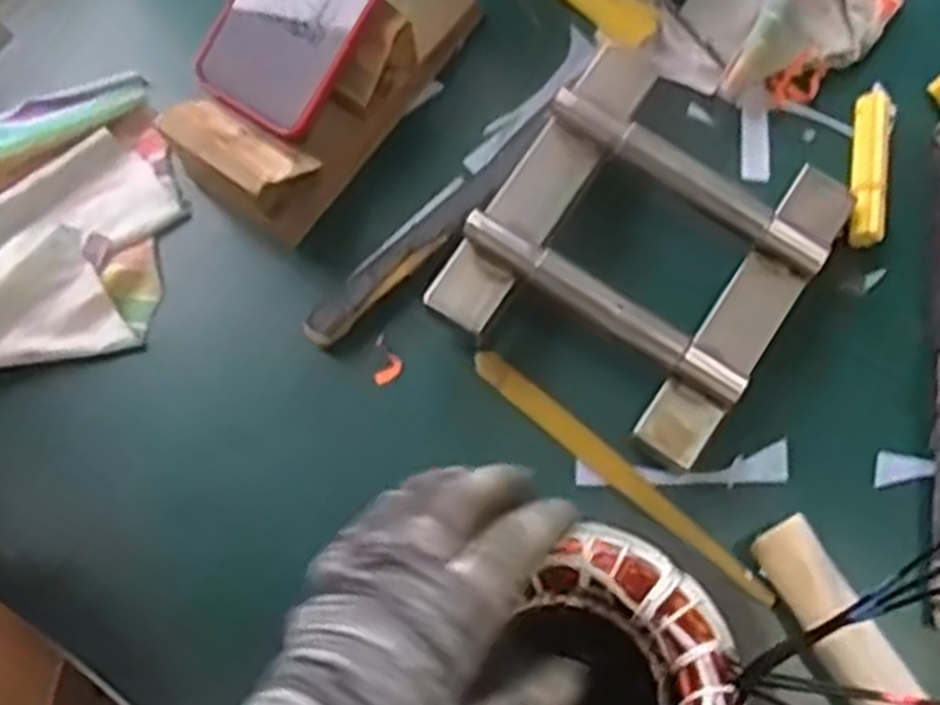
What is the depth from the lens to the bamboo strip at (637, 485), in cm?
58.1
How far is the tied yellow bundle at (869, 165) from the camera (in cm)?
62.3
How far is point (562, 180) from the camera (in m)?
0.56
